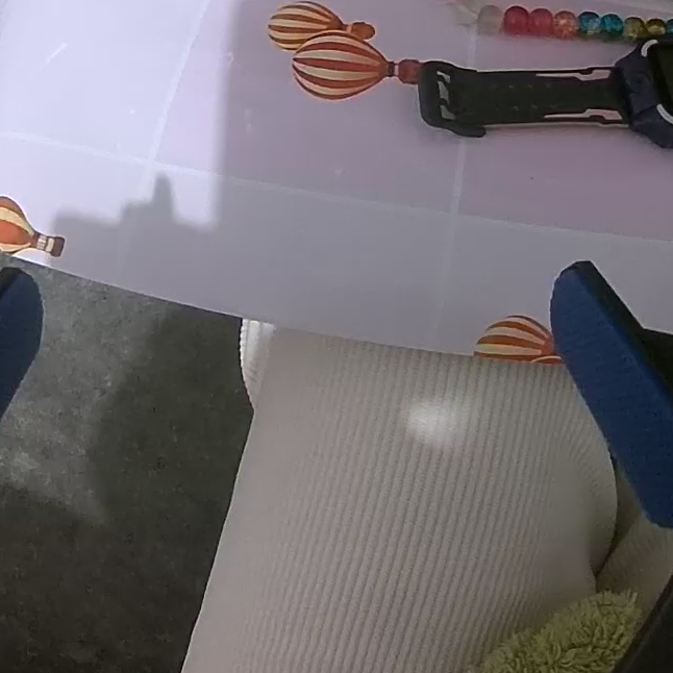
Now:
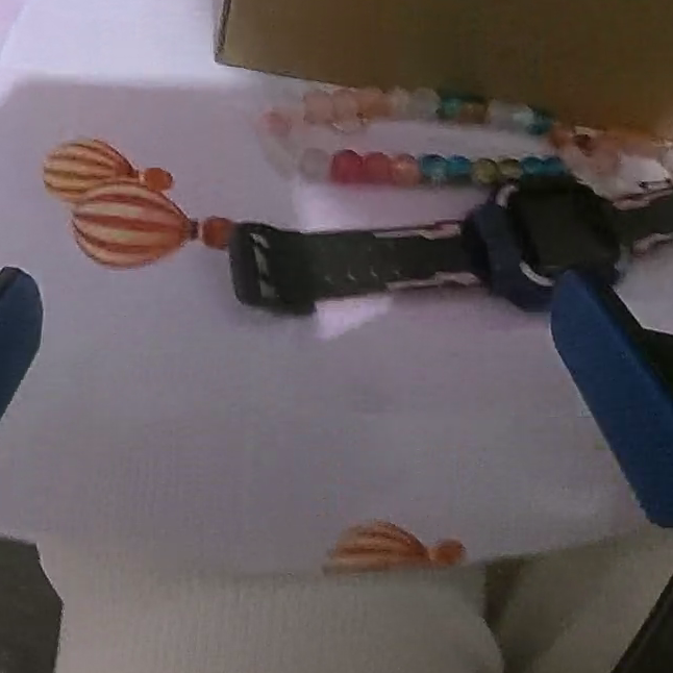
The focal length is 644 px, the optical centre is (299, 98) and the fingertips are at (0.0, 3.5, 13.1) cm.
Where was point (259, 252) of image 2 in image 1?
[443, 85]
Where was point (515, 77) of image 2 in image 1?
out of view
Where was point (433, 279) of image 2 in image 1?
[584, 114]
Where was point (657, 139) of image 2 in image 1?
out of view
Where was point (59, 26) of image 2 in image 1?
out of view
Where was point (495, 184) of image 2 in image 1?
[641, 39]
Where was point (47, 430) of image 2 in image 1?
[267, 226]
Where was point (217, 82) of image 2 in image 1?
out of view
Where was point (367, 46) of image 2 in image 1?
out of view
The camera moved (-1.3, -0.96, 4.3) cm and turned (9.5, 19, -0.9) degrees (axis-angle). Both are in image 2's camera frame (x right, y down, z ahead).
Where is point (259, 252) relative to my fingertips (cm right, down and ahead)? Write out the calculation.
Match in image 1: (443, 85)
Lens distortion: small
Corrected for the turn = (443, 85) rotated by (-9.5, -19, 0.9) degrees = (226, 193)
Shift in y = 193 - 252 = -59 px
Pixels from centre = 193 - 98 = 95 px
Depth = (focal length * move down - pixels from centre * move ahead) / shift = (644 * (-0.96) - 95 * 4.3) / (-59) = (-618.24 - 408.5) / (-59) = -1026.74 / (-59) = 17.4 cm
Right of the camera = (x - centre x) * depth / focal length = (259 - 299) * 17.4 / 644 = -1.1 cm
Down from the camera = (y - centre y) * depth / focal length = (252 - 98) * 17.4 / 644 = 4.2 cm
From the fingertips = (right, down, depth) - fingertips = (-1.1, 4.2, 17.4) - (0.0, 3.5, 13.1) = (-1.1, 0.7, 4.3) cm
Between the fingers? no
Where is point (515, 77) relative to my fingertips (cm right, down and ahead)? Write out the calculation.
Match in image 1: out of view, so can't triangulate
Depth ≈ 21.0 cm
Right of the camera ≈ 7.3 cm
Down from the camera ≈ -0.7 cm
From the fingertips = (right, down, depth) - fingertips = (7.3, -0.7, 21.0) - (0.0, 3.5, 13.1) = (7.3, -4.2, 7.9) cm
Between the fingers? no
